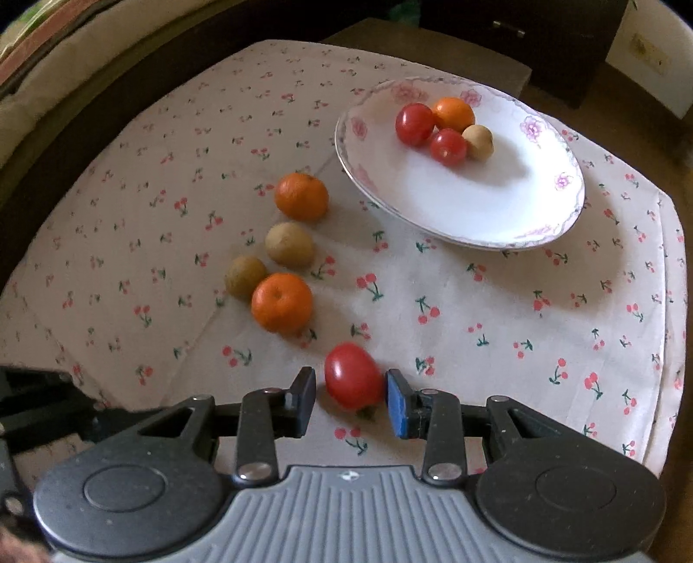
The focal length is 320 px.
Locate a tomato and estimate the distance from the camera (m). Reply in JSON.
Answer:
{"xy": [353, 375], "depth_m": 0.136}

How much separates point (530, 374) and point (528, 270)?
0.071 metres

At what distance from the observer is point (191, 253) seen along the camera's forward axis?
0.686 feet

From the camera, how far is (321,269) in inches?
7.92

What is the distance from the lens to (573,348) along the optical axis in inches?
6.73

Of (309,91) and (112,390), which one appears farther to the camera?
(309,91)

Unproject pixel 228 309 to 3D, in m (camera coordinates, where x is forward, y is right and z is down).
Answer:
(0.193, -0.075, 0.005)

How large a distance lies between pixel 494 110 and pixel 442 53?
0.188 m

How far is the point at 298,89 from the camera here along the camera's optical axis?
28.0cm

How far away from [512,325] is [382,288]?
85 millimetres

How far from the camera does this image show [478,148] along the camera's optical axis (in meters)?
0.207

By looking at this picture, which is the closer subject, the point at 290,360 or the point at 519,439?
the point at 519,439

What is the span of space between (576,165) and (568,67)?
795 millimetres

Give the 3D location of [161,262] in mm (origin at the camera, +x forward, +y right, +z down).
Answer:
(208, -138, -28)

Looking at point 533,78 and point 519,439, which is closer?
point 519,439

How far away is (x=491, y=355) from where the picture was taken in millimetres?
175

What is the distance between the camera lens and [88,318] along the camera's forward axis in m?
0.193

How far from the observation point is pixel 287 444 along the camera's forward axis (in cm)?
16.3
